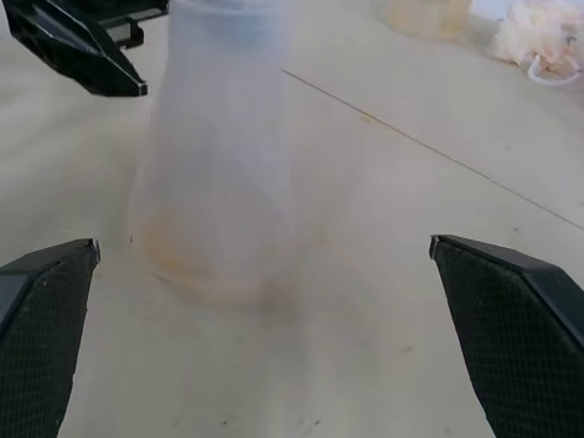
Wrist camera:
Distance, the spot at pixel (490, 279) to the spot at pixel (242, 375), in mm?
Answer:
The distance is about 145 millimeters.
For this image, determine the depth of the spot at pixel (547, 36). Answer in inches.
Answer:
It's roughly 21.1 inches from the lens.
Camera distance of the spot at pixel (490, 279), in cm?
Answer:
I'd estimate 8.4 centimeters.
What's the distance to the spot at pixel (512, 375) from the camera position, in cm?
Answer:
7.8 centimeters, roughly.
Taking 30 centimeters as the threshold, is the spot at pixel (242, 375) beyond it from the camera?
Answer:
No
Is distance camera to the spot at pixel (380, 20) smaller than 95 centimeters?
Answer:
Yes
